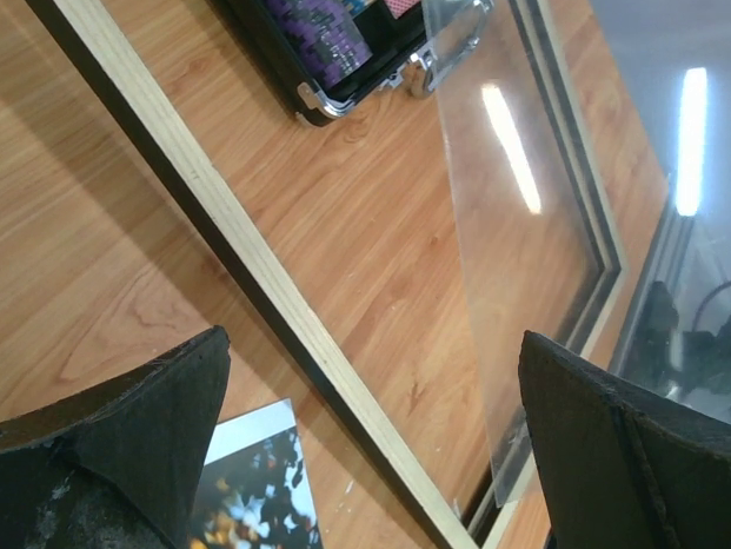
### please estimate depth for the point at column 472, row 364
Estimated at 39 centimetres.

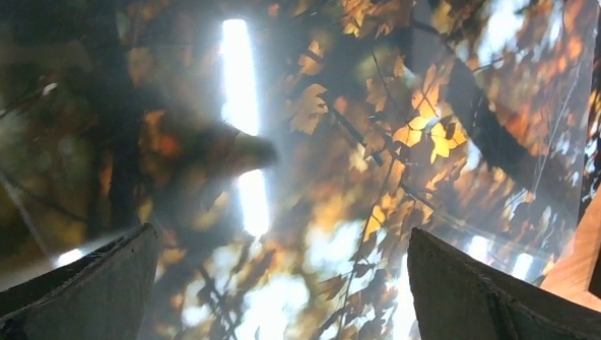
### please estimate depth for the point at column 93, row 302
Estimated at 10 centimetres.

